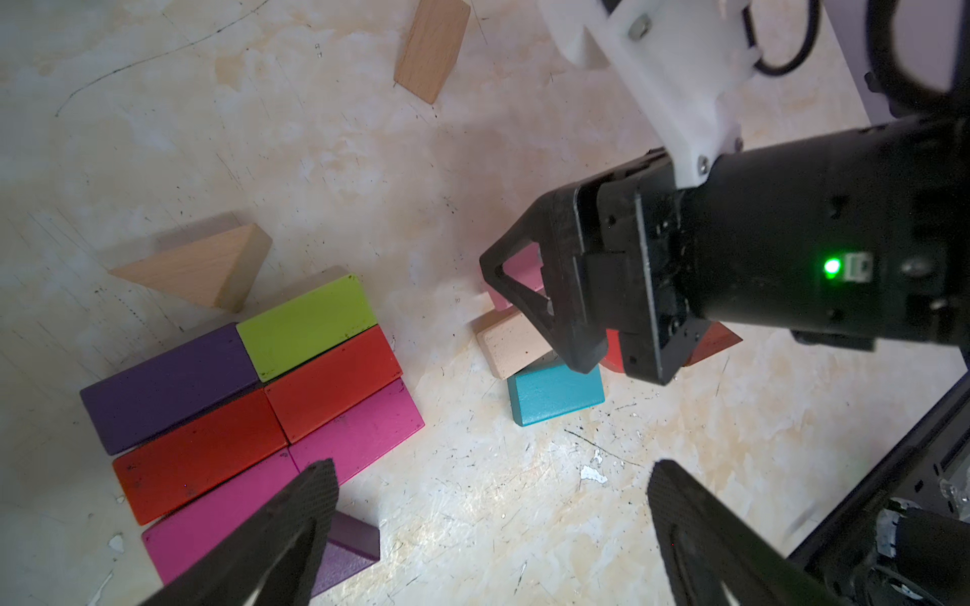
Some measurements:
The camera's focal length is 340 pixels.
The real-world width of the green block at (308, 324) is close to 2.9 centimetres.
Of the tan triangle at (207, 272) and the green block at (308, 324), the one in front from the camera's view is the tan triangle.
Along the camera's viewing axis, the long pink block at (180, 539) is 14.6 centimetres out.
